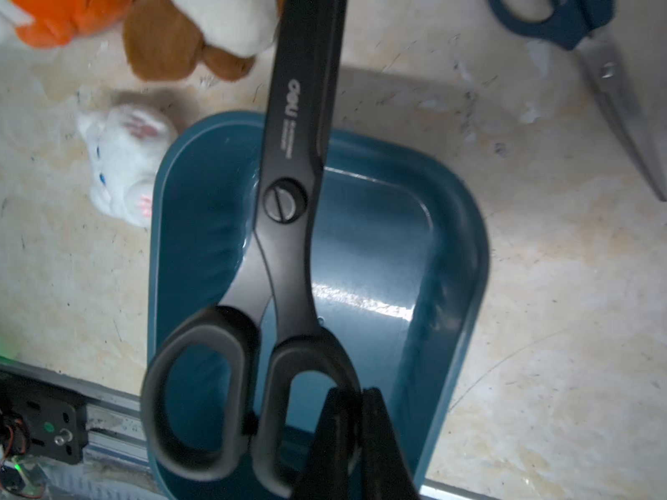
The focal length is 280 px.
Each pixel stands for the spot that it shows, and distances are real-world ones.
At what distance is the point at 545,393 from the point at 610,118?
0.170 m

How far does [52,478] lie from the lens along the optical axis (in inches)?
12.13

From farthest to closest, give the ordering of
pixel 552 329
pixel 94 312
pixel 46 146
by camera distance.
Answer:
pixel 94 312
pixel 46 146
pixel 552 329

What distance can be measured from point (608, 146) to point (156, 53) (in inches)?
10.11

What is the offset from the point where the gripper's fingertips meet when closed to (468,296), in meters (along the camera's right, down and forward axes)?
(0.058, -0.030, 0.032)

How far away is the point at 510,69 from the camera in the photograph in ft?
0.509

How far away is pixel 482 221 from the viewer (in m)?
0.116

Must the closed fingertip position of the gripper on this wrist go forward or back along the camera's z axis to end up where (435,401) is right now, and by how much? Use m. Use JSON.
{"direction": "forward", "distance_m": 0.049}

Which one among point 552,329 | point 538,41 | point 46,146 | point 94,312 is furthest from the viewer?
point 94,312

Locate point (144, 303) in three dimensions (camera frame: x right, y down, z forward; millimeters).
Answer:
(-155, 41, 238)

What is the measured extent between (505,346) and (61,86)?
35.9cm

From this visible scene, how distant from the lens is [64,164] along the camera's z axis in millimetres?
223

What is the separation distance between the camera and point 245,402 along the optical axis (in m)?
0.084

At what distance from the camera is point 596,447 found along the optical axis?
19.6 centimetres

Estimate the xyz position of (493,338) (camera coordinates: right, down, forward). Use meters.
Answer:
(0.112, 0.058, 0.191)

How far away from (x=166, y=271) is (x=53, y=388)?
0.804ft

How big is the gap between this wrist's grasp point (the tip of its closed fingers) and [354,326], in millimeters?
110

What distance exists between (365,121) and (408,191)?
0.049 meters

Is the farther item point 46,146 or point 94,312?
point 94,312

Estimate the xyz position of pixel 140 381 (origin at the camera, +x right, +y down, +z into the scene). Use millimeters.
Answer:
(-173, 111, 260)

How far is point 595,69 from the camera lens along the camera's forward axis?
148mm

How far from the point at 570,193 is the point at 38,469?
0.518m

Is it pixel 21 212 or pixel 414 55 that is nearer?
pixel 414 55

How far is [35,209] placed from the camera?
237 millimetres

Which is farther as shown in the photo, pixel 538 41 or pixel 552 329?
pixel 552 329

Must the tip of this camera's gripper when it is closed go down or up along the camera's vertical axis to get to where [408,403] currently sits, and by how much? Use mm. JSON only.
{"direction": "down", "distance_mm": 47}

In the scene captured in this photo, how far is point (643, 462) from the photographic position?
193mm
